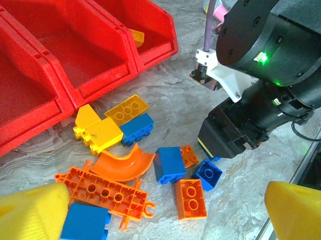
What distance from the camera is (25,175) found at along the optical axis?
0.745ft

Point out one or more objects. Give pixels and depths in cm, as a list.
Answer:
- holed flat plate (103, 190): 22.3 cm
- blue block (86, 222): 19.5 cm

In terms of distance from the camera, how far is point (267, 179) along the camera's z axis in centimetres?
33.3

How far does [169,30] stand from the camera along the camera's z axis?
0.377 m

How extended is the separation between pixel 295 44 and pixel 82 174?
0.235m

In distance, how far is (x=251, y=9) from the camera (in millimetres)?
135

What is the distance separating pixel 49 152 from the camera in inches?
9.80

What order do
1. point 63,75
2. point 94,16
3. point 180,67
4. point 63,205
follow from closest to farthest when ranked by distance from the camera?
point 63,205, point 63,75, point 94,16, point 180,67

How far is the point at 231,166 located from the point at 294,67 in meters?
0.217

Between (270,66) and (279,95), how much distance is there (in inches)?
2.38

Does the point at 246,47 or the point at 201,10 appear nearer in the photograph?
the point at 246,47

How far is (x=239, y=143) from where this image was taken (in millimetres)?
241

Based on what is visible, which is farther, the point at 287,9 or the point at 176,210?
the point at 176,210

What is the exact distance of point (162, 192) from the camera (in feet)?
0.876

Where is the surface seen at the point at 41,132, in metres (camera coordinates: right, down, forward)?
(-0.161, 0.016, 0.259)

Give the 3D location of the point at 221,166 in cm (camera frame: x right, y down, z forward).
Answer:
(9.6, 7.5, 32.0)

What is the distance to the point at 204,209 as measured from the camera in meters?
0.248

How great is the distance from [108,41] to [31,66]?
12.2cm
